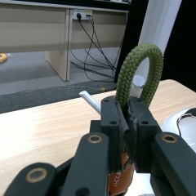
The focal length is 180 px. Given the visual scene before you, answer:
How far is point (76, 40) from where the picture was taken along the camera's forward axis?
162.9 cm

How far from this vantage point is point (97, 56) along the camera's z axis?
2121 mm

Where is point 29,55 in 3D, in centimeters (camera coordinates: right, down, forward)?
(-86.3, -53.9, 226.4)

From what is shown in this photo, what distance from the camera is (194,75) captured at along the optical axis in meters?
1.16

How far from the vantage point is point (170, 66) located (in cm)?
128.9

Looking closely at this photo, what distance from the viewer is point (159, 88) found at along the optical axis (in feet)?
1.86

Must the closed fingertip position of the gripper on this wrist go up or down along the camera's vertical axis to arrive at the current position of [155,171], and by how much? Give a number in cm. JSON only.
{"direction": "down", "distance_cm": 2.4}

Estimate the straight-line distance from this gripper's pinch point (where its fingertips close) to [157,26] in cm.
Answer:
5.9

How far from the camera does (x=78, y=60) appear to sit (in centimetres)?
213.1

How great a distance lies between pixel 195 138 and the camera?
304mm

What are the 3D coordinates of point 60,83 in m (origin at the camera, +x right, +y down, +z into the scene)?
(-0.371, -0.152, 1.800)

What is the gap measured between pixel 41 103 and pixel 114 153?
1.49 metres

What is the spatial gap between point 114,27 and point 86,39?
1.050ft

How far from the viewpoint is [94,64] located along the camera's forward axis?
213.0 centimetres

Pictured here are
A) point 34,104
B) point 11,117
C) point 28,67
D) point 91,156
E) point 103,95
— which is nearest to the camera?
point 91,156

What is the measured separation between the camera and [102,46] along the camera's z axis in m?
1.80

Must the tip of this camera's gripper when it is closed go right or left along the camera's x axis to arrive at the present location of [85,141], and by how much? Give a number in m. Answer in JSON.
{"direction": "left", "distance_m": 0.020}

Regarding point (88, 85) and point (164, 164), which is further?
point (88, 85)

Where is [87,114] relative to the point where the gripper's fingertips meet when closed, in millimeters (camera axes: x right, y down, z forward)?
(-40, 29, 298)

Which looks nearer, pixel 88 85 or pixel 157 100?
pixel 157 100

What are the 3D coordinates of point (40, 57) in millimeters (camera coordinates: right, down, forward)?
(-718, -506, 2252)

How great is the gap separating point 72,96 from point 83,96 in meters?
1.46

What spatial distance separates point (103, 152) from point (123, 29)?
1897 millimetres

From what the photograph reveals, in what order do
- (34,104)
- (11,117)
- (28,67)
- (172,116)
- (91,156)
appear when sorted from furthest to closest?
1. (28,67)
2. (34,104)
3. (11,117)
4. (172,116)
5. (91,156)

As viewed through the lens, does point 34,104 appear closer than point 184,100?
No

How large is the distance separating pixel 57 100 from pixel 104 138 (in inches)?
59.59

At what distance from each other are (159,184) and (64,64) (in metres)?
1.73
